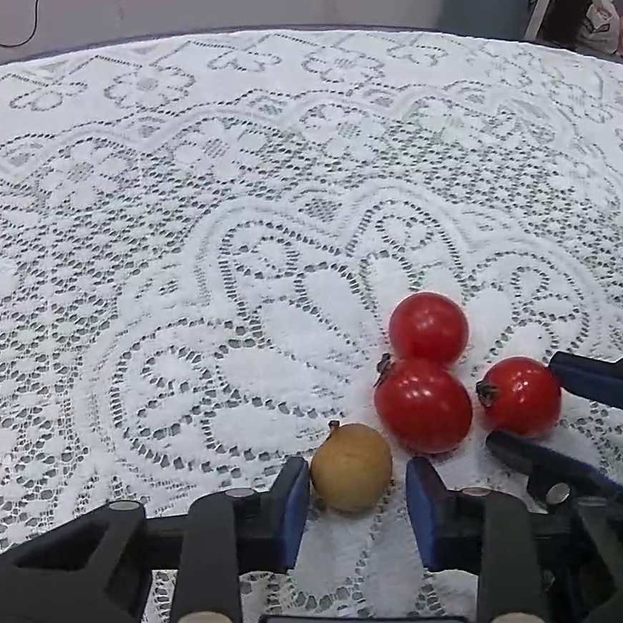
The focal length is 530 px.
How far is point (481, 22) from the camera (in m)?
1.23
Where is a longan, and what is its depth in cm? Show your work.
Location: (350, 467)
Edge pixels: (348, 514), (354, 423)
Span in pixels = sqrt((354 - 348)^2 + (514 - 423)^2) = 91 px
Physical span ≈ 2.8 cm
Depth = focal length * physical span / span in pixels = 530 * 2.8 / 91 = 16.3 cm
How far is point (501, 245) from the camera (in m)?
0.26
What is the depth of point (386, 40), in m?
0.38
